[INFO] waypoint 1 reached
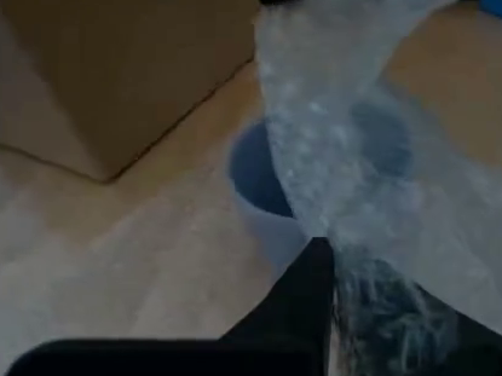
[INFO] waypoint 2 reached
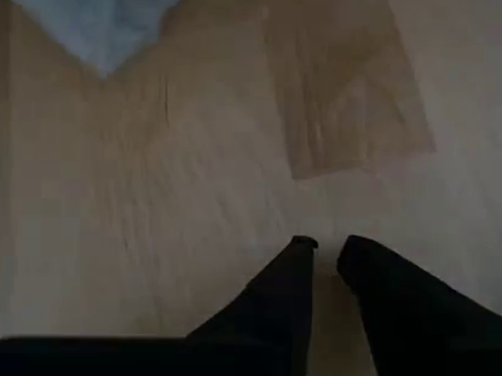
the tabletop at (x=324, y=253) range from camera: 10.5 centimetres
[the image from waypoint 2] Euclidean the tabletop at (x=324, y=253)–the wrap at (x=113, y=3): 10.5 centimetres
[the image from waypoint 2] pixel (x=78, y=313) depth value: 11.2 centimetres
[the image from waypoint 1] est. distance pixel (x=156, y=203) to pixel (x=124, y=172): 6.1 centimetres
